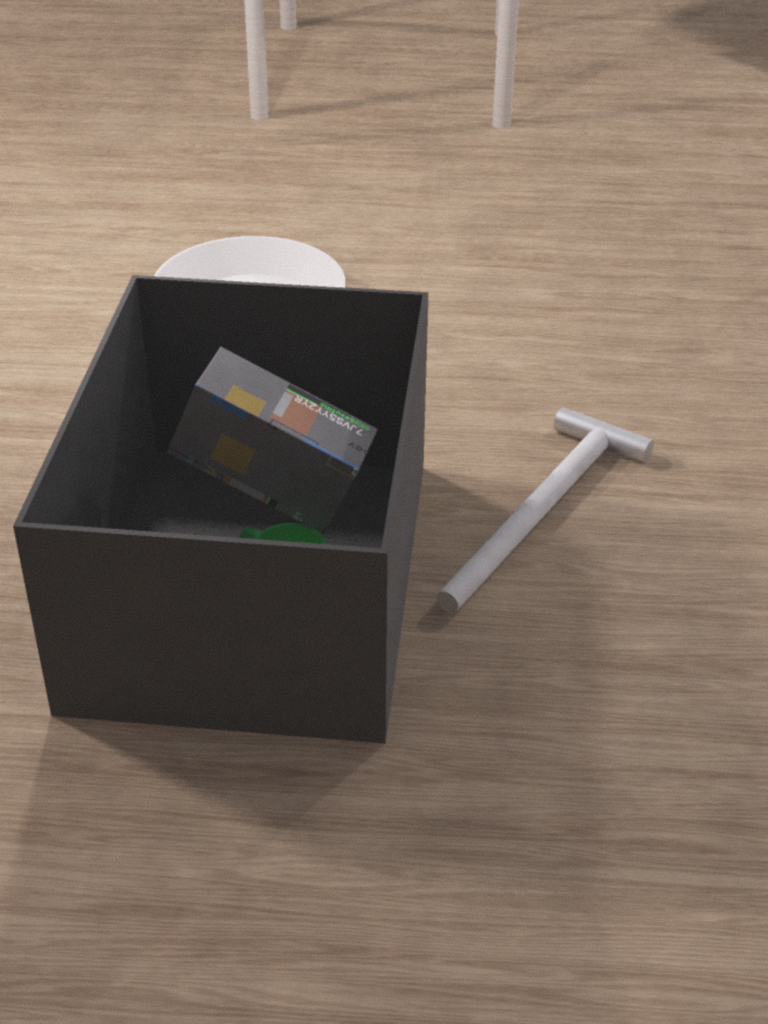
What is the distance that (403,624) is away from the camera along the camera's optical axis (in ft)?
4.564

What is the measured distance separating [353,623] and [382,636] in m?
0.027

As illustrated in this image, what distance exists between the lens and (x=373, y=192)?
2089mm

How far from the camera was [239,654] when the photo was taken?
4.011ft

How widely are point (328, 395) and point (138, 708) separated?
418 millimetres

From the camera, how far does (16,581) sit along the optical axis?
1436mm

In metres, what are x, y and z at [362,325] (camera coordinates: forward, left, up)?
(1.470, 0.022, 0.189)

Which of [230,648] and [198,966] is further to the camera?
[230,648]

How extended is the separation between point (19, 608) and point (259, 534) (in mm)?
250

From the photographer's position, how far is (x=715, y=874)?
1168 mm

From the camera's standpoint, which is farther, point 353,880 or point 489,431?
point 489,431

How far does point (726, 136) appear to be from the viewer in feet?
7.356

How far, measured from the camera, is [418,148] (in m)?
2.202

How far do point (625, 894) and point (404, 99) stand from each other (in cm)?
154.2

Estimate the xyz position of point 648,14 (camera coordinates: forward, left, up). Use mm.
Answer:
(2642, -481, 904)

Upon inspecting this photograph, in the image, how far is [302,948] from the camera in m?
1.112

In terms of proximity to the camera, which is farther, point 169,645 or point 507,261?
point 507,261
